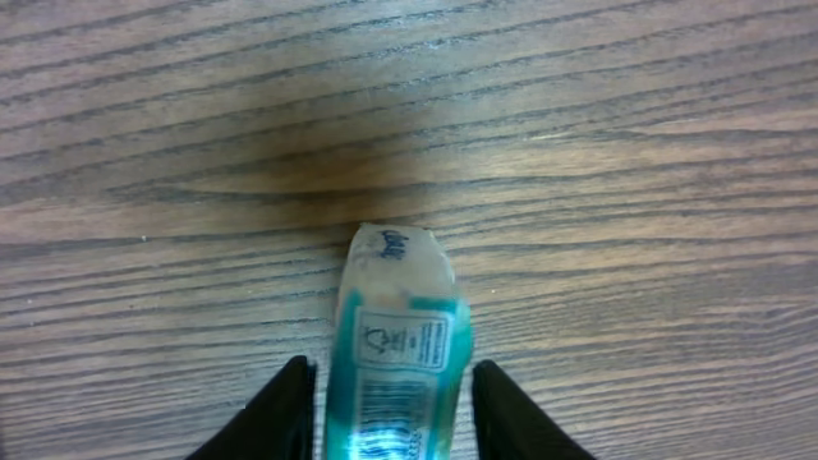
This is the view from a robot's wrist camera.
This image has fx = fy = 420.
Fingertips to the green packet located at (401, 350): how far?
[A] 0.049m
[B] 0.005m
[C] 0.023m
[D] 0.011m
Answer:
[C]
